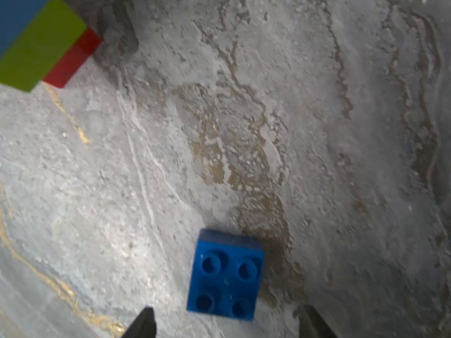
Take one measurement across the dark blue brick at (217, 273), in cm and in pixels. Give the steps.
Actual span ≈ 3.1 cm
Opposite edges: (192, 269), (260, 280)
Apparent span = √((260 − 192)² + (280 − 269)²) = 69 px
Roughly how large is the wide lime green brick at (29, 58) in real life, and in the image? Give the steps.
Actual span ≈ 3.1 cm
Opposite edges: (7, 85), (70, 10)
Apparent span = √((70 − 7)² + (85 − 10)²) = 98 px
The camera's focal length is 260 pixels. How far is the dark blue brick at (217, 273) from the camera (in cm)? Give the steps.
Depth = focal length × actual span / apparent span = 260 × 3.1 / 69 = 11.7 cm
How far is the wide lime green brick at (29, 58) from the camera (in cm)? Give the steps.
Depth = focal length × actual span / apparent span = 260 × 3.1 / 98 = 8.2 cm
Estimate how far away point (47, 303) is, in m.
0.137
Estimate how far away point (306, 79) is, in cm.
13.8
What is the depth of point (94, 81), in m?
0.132
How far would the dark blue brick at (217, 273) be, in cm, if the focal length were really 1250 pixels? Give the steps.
Depth = focal length × actual span / apparent span = 1250 × 3.1 / 69 = 56.2 cm
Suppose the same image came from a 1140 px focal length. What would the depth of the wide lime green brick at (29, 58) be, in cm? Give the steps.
Depth = focal length × actual span / apparent span = 1140 × 3.1 / 98 = 36.1 cm
